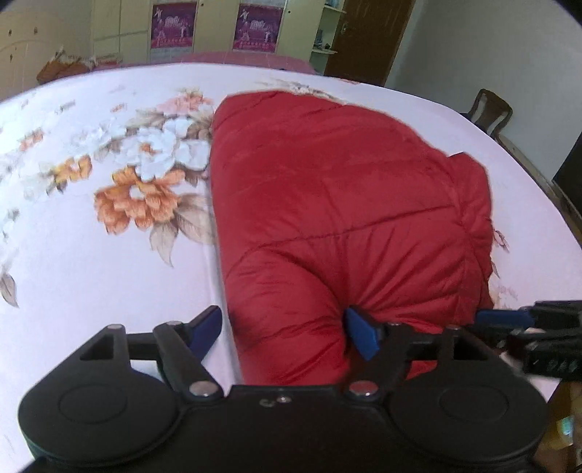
Operator: which one closer to camera, the spot at pixel <180, 217> or the spot at pixel <473, 100>? Reply in plain English.
Robot: The spot at pixel <180, 217>, by the look of it.
Operator: What's the depth to the spot at pixel <395, 467>? Reply in plain English.
Robot: It's about 0.038 m away.
Operator: Looking at this photo, what's the depth of the spot at pixel <175, 152>? Reply in plain English.
Robot: 0.281 m.
